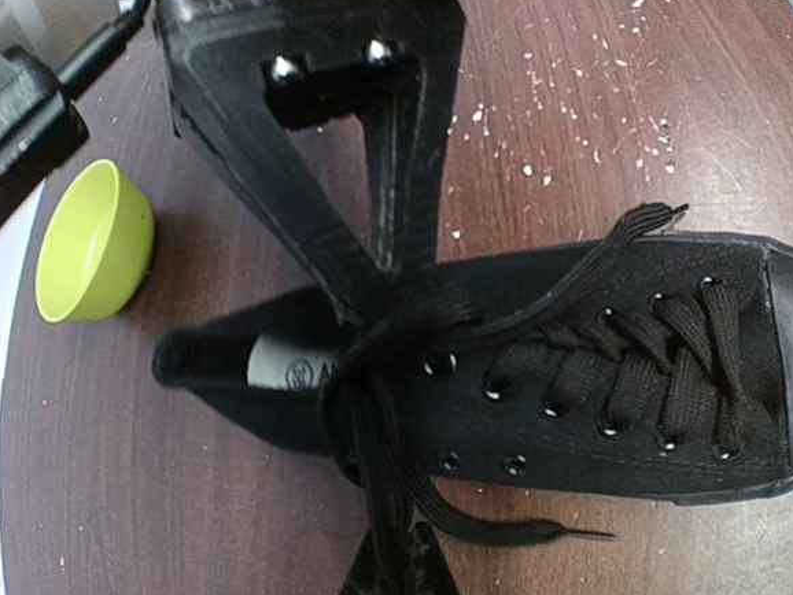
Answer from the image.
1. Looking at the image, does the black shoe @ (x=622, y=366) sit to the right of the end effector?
yep
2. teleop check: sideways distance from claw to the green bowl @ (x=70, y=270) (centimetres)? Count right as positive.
-24.3
